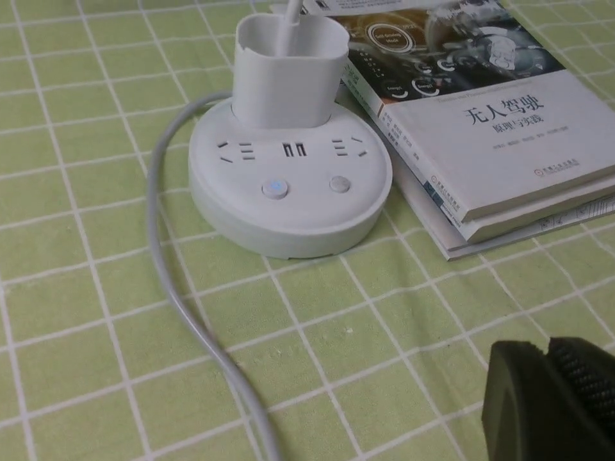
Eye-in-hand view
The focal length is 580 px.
> Find how much deeper the point at (581, 294) is than the point at (59, 417) in this image. [cm] No need to be exact.
10
